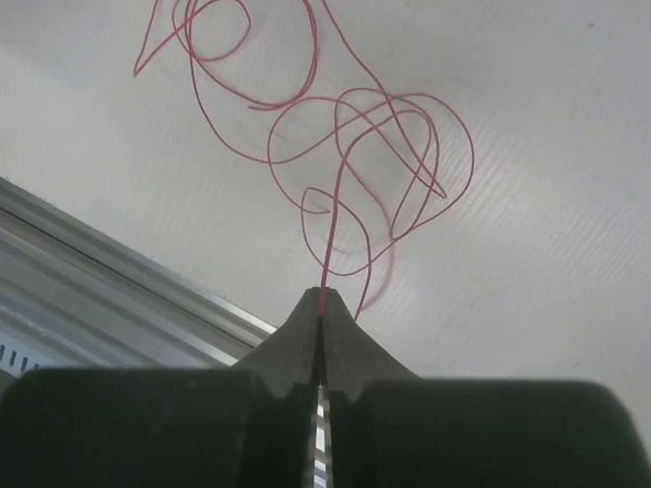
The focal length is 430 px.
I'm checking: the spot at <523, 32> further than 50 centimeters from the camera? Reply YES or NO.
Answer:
NO
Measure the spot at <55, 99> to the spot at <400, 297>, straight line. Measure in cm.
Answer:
Around 27.8 centimeters
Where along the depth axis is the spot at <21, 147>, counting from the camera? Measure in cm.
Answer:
Around 31.0 centimeters
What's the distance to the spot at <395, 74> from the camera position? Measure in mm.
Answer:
Around 265 millimeters
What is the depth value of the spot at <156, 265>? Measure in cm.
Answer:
Around 32.4 centimeters
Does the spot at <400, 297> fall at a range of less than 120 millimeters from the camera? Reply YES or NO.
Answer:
NO
